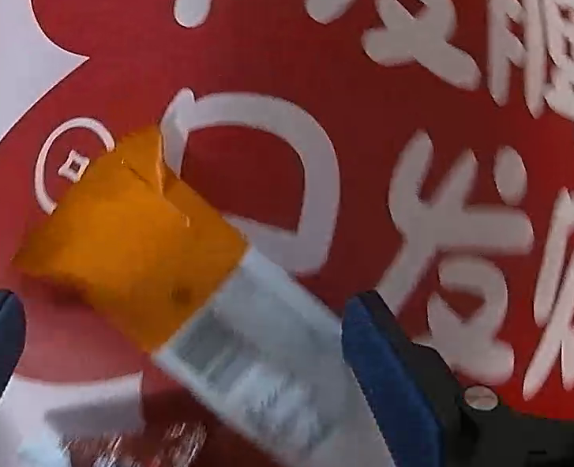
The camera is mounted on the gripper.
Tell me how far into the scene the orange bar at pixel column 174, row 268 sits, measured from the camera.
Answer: 0.116 meters
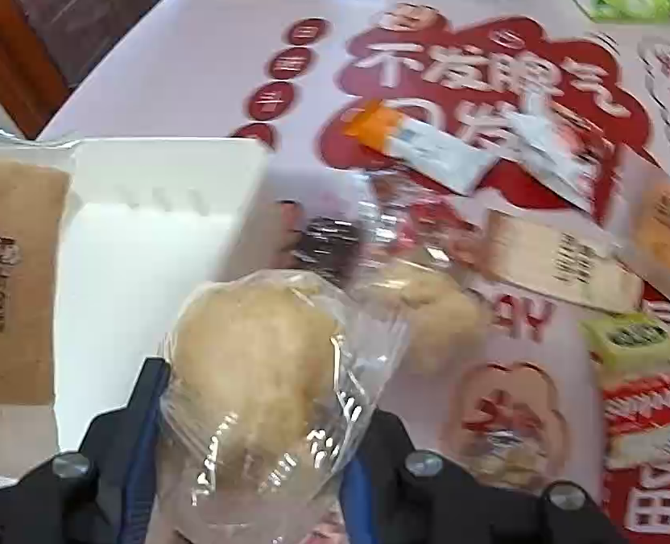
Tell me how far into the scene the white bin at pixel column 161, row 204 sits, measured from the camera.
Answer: 0.406 meters
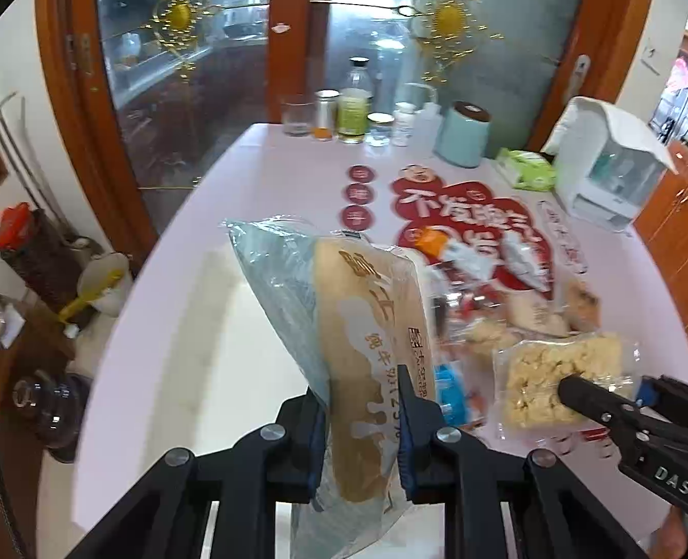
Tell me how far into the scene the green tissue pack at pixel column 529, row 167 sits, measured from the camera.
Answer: 0.604 meters
